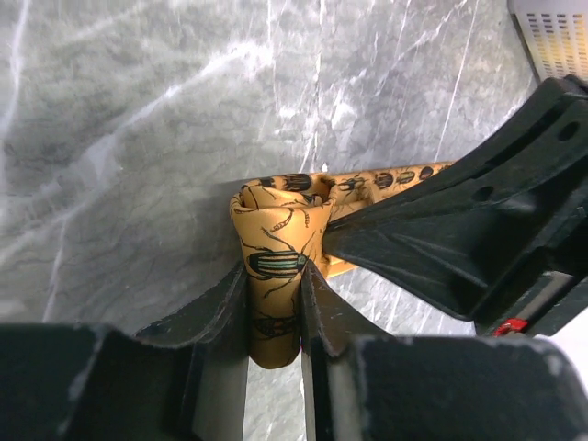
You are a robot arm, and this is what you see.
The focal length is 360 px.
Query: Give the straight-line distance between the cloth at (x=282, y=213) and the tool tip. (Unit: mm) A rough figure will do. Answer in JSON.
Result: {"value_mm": 39}
